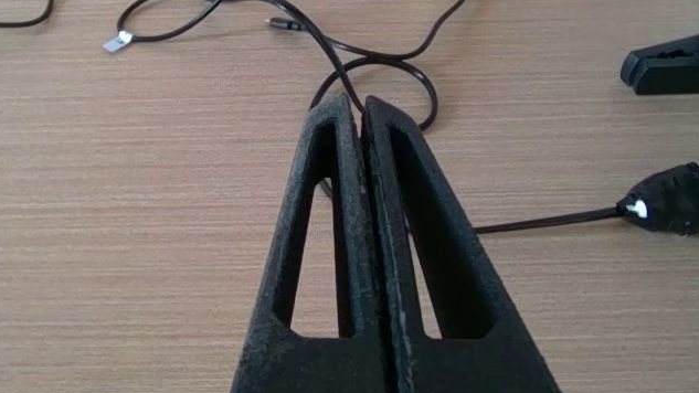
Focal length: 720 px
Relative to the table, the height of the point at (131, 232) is 0 mm.
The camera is 280 mm above the table.
